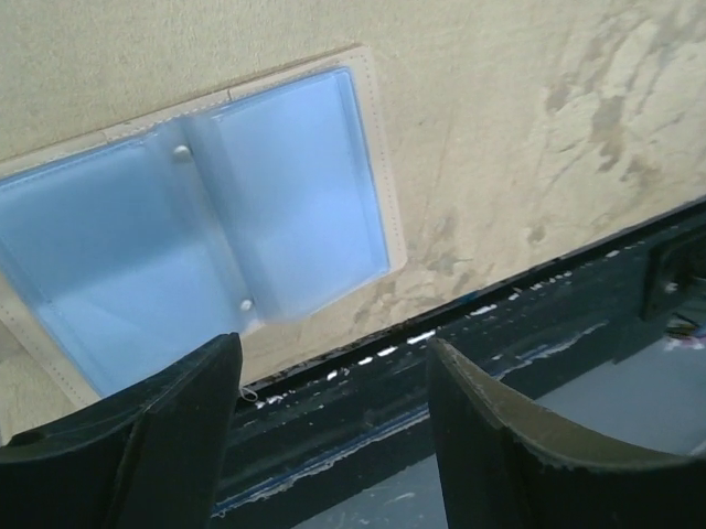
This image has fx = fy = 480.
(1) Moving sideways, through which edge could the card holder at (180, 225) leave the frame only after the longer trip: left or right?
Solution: right
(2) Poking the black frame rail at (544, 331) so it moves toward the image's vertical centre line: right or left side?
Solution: right
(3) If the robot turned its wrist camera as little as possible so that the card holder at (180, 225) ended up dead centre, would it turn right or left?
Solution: left
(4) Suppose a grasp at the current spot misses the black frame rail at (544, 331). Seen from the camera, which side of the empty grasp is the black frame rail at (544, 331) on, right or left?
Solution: right
